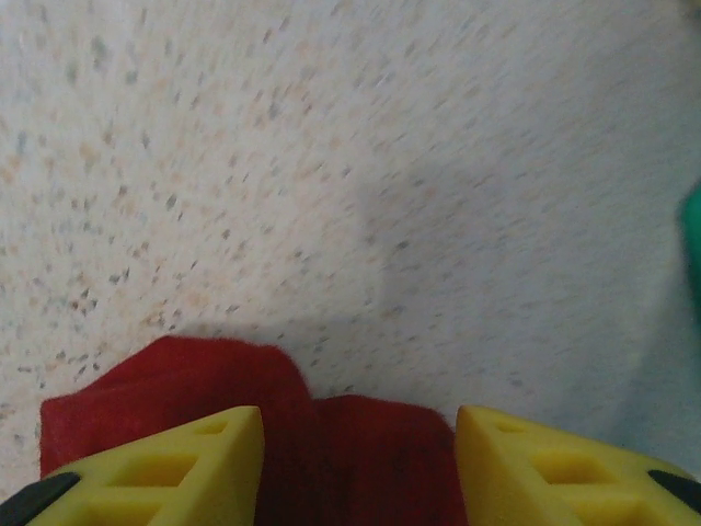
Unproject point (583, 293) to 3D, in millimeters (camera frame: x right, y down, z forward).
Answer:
(135, 15, 249)

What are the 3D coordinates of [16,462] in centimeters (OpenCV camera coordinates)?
(-9.6, 5.6, 12.1)

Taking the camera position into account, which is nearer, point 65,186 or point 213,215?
point 65,186

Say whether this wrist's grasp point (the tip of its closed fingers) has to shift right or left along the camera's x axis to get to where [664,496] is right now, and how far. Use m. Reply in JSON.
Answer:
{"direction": "right", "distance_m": 0.040}

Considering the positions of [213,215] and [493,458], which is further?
[213,215]

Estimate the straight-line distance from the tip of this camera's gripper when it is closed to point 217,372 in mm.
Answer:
57

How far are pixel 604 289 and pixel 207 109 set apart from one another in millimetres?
243

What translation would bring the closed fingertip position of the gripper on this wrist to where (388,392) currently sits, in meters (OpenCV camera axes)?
(0.014, 0.019, 0.091)

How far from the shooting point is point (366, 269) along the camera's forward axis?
17.4 centimetres

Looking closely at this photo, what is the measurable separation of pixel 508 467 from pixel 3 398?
13.3 centimetres

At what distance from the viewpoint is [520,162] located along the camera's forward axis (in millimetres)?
215

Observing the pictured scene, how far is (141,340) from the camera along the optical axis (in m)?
0.135

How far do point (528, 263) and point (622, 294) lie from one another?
3.72 inches

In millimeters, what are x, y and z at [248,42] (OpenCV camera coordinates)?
(-35, -76, 144)

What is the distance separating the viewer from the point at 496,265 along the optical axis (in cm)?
21.1

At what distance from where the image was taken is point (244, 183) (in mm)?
147

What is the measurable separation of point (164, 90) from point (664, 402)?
0.368 metres

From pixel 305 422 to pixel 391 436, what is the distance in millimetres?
40

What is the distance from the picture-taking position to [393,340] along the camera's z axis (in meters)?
0.184

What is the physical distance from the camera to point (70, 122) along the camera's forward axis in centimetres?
12.1

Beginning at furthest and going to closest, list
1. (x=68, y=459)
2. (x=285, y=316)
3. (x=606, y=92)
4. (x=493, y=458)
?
1. (x=606, y=92)
2. (x=285, y=316)
3. (x=68, y=459)
4. (x=493, y=458)

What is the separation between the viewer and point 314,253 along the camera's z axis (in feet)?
0.533

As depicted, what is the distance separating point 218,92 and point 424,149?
8.7cm

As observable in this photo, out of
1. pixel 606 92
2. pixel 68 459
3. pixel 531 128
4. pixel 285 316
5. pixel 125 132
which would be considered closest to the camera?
pixel 68 459

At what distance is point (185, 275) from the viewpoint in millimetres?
140

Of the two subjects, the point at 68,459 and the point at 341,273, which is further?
the point at 341,273

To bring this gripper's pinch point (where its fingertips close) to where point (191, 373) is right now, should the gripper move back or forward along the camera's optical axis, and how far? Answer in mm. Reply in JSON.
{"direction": "forward", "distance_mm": 33}
